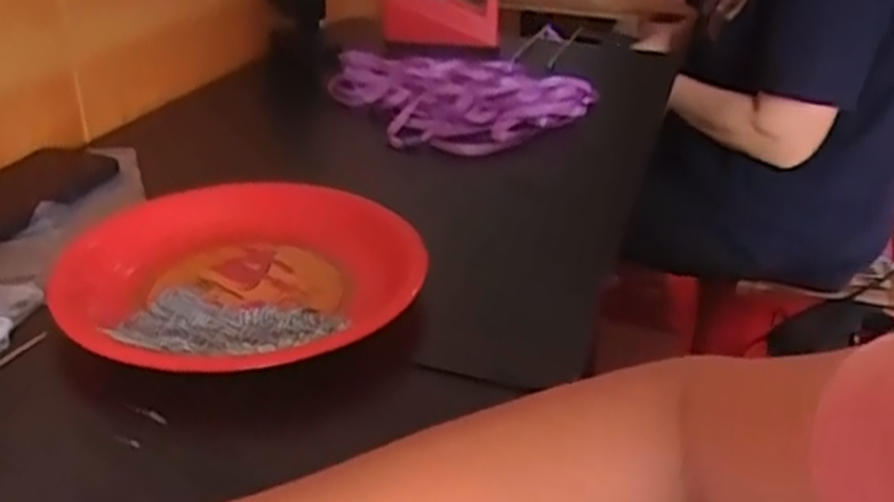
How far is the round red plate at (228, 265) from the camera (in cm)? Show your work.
Edges: (50, 277), (426, 277)
True size ≈ 23.9 cm
Size in the image = 426 − 50 = 376 px
Focal length ≈ 850 px
Depth = focal length × true size / size in the image = 850 × 23.9 / 376 = 54.0 cm
